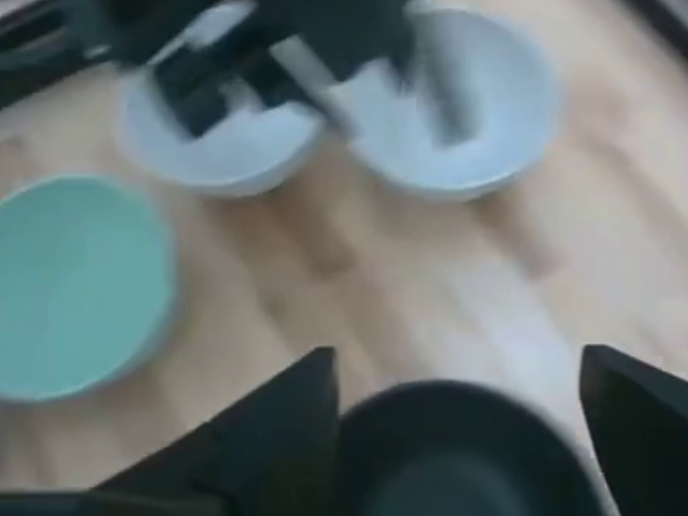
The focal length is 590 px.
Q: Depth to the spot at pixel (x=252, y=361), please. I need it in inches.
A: 17.1in
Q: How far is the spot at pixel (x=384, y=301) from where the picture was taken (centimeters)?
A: 43.7cm
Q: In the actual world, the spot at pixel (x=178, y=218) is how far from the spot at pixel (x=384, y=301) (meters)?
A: 0.179m
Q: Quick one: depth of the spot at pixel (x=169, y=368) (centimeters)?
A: 44.1cm
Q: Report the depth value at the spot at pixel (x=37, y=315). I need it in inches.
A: 17.0in
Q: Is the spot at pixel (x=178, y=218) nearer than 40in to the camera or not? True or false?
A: True
